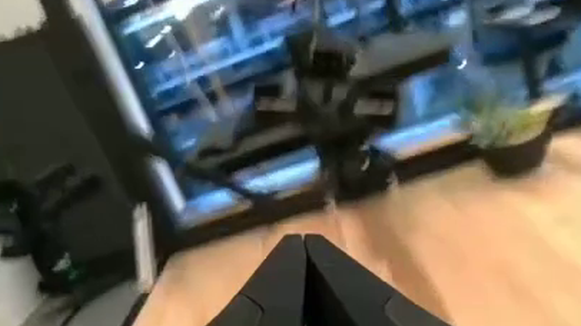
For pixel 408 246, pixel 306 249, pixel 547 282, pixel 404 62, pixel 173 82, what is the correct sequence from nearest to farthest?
pixel 306 249 < pixel 547 282 < pixel 408 246 < pixel 404 62 < pixel 173 82

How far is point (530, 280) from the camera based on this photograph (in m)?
0.462

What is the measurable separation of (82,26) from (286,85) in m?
0.365

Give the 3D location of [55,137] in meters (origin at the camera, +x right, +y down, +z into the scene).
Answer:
(-1.531, -0.163, 2.932)

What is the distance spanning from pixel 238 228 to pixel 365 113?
1.078ft

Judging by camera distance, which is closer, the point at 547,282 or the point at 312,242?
the point at 312,242

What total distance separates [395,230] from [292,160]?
569 millimetres

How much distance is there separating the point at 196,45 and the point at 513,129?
3729 mm

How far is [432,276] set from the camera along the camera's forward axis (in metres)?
0.517

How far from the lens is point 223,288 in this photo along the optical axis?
65.1 centimetres

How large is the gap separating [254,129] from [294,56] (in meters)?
0.634

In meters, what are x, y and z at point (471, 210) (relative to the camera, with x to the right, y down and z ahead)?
(0.239, 0.064, 0.626)

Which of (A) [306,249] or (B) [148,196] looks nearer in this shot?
(A) [306,249]

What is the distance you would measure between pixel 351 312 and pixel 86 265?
3.037 feet

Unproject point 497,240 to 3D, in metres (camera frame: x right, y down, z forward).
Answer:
(0.237, 0.090, 0.543)

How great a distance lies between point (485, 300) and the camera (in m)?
0.454

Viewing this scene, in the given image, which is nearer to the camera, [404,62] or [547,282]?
[547,282]

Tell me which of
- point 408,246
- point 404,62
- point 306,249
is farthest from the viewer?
point 404,62

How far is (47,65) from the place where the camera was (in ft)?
9.595

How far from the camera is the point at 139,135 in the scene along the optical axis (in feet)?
2.538

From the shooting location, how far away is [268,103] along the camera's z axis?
2.009ft

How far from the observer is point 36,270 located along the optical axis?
0.854 meters

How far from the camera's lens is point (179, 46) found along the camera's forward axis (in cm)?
407.3
